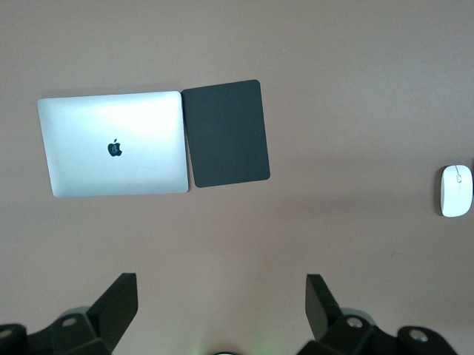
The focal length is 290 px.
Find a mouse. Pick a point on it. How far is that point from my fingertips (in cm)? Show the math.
Where the fingertips would meet: at (221, 289), depth ≈ 16.4 cm
Mouse: at (457, 191), depth ≈ 59.1 cm
Ahead = object depth − fingertip depth = 59.1 − 16.4 = 42.7 cm
Right of the fingertips ≈ 46.3 cm
Down from the fingertips ≈ -4.0 cm
Straight-line distance = √(ahead² + right² + down²) = √(42.7² + 46.3² + (-4.0)²) = 63.1 cm
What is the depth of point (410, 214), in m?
0.626
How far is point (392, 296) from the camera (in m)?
0.661
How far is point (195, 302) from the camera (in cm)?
67.5
